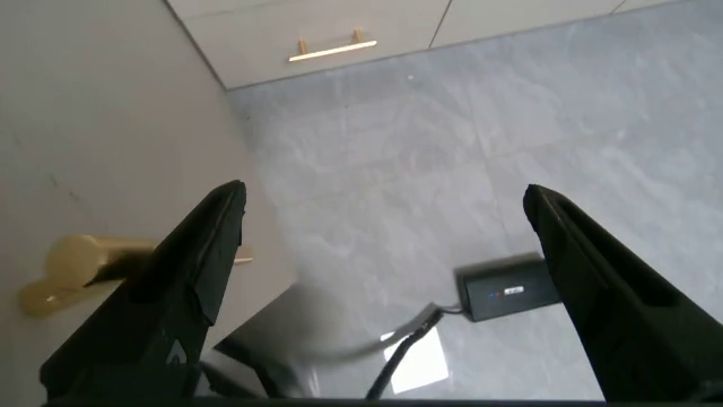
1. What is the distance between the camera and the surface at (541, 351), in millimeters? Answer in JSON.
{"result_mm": 768}
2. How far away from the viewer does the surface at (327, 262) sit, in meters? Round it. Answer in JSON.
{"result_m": 0.78}
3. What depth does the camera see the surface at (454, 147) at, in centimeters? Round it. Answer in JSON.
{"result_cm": 82}
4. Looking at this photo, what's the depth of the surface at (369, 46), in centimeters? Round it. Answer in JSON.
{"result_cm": 66}
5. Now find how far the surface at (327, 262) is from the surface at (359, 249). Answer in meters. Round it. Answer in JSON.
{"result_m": 0.07}
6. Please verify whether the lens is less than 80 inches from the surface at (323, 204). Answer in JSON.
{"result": true}
